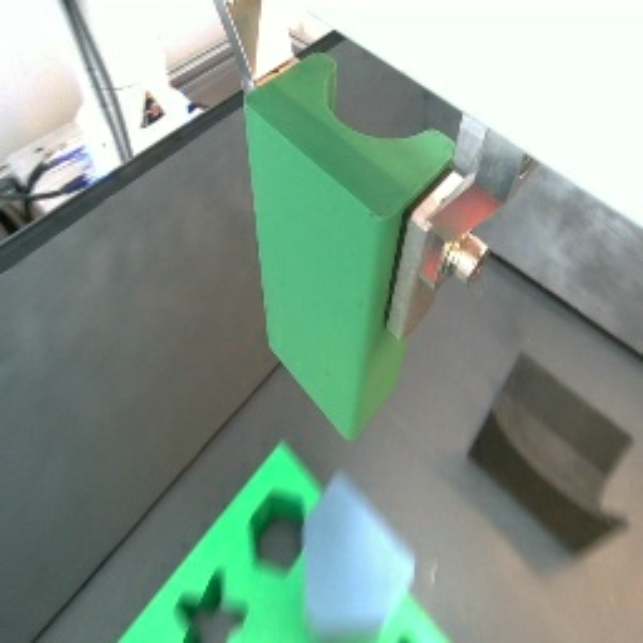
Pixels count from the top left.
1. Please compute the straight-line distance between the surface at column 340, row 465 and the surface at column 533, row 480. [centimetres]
Somewhere around 18.5 centimetres.
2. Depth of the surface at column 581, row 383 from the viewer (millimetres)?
Close to 464 millimetres.
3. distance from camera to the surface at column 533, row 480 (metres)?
It's about 0.366 metres away.
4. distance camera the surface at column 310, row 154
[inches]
The depth is 4.7 inches.
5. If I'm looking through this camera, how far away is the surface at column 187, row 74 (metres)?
I'd say 0.844 metres.
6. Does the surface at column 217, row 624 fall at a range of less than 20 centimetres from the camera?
No
